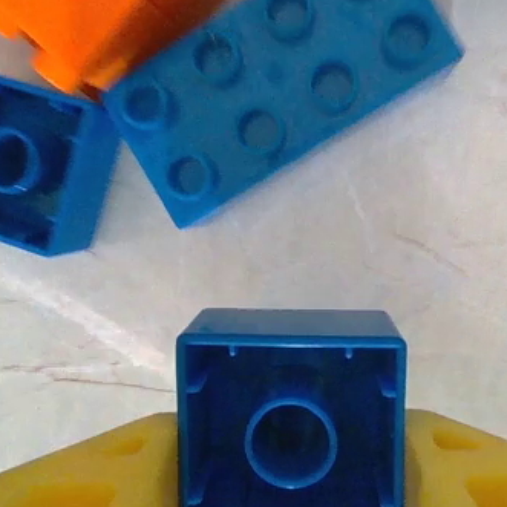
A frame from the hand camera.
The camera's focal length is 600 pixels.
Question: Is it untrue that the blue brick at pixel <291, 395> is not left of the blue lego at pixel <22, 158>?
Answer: no

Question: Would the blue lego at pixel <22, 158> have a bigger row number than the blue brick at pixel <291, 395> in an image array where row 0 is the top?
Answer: no

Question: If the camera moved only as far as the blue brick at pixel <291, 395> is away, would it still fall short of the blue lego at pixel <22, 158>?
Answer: yes

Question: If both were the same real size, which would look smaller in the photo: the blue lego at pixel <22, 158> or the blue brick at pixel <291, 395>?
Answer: the blue lego

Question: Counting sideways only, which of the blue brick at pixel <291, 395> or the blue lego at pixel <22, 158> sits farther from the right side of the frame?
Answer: the blue lego

